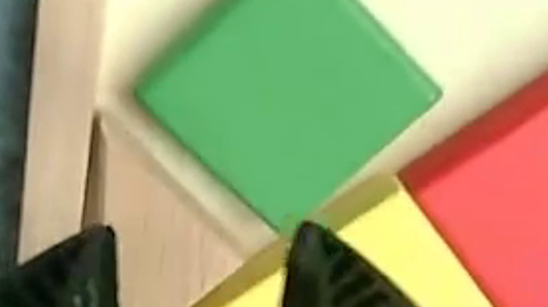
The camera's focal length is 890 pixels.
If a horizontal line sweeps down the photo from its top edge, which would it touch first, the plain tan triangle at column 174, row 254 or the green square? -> The green square
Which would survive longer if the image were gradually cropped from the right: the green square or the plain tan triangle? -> The plain tan triangle
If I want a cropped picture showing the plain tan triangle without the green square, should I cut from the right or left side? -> Right
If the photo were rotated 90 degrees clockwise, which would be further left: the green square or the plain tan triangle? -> The plain tan triangle
